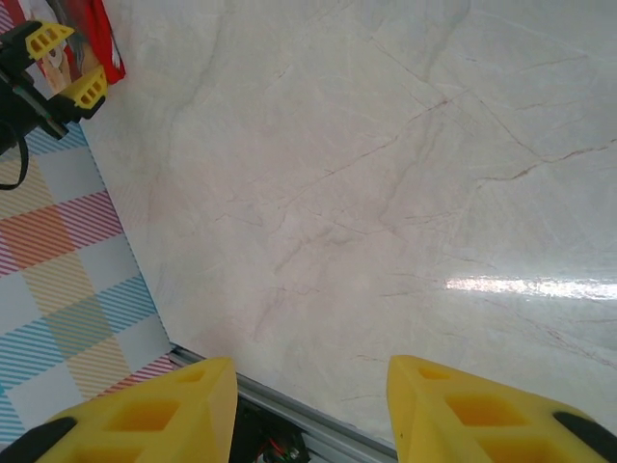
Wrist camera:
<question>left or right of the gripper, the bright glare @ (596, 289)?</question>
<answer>Right.</answer>
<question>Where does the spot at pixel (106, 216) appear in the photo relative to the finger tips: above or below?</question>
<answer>Above.</answer>
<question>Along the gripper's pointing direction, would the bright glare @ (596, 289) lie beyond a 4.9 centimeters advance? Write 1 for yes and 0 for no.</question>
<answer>1</answer>
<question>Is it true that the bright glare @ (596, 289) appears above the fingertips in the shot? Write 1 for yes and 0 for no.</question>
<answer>1.</answer>
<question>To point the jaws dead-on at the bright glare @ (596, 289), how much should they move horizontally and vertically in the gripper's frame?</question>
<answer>Right 13.9 centimeters, down 3.2 centimeters.</answer>
